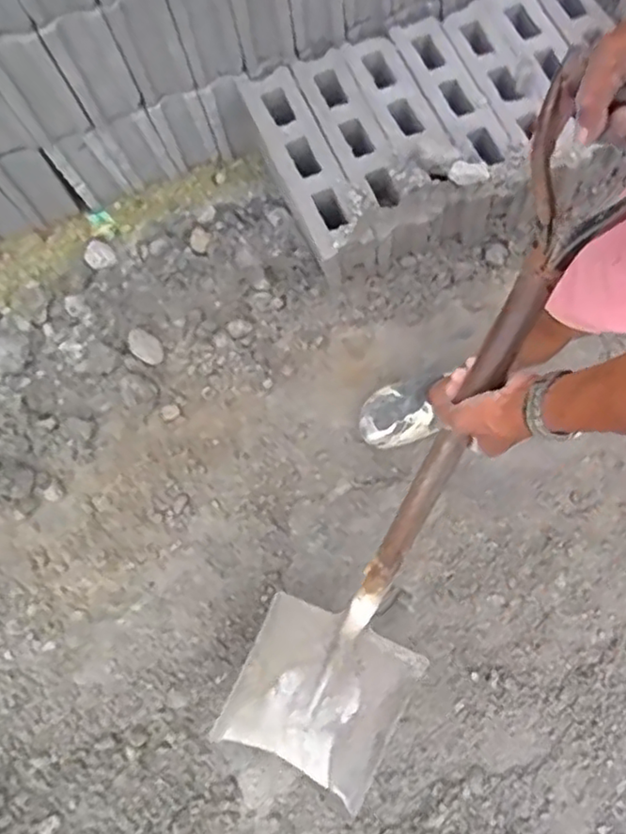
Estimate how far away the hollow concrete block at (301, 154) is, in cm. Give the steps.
Edge pixels: (241, 79), (333, 255)
Actual span ≈ 37.8 cm
Apparent span = √((333 - 241)² + (255 - 79)²) = 199 px
Focal length ≈ 650 px
Distance from the camera = focal length × actual span / apparent span = 650 × 37.8 / 199 = 123.5 cm
